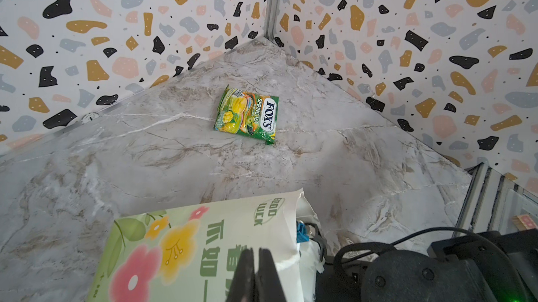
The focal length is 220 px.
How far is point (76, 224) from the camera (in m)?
0.384
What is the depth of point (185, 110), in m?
0.558
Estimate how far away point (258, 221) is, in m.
0.188
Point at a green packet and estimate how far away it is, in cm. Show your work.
Location: (246, 111)
Opposite edges: (218, 107), (276, 121)
Span in the image = sqrt((276 - 218)**2 + (121 - 107)**2) = 60 px
Real span ~ 14.0 cm
Depth = focal length * real span / span in the image = 220 * 14.0 / 60 = 51.3 cm
